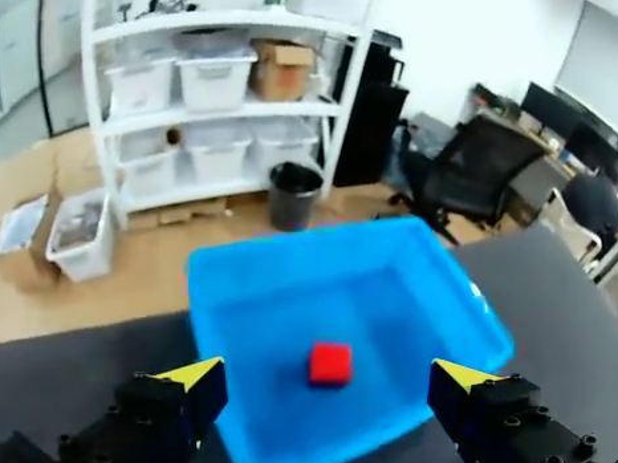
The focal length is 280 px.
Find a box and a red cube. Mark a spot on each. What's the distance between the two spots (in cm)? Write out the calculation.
Box: at (283, 450), depth ≈ 17.4 cm
Red cube: at (329, 362), depth ≈ 20.0 cm
Gap in the image plane ≈ 7.5 cm
Depth gap = 20.0 - 17.4 = 2.6 cm
Distance = sqrt(gap in the image plane^2 + depth gap^2) = sqrt(7.5^2 + 2.6^2) = 7.9 cm
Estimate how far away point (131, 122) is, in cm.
78.4
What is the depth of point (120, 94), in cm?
71.8
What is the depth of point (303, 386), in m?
0.212
